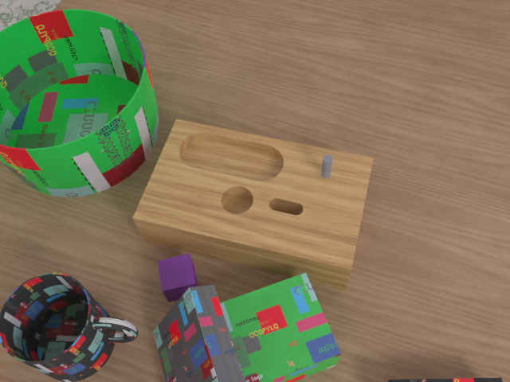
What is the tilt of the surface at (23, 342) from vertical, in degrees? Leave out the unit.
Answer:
0
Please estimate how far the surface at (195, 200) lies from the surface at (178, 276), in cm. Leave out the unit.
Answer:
7.3
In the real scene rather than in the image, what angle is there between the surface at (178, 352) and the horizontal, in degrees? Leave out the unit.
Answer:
57
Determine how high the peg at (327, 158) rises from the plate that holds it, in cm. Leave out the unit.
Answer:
2.7
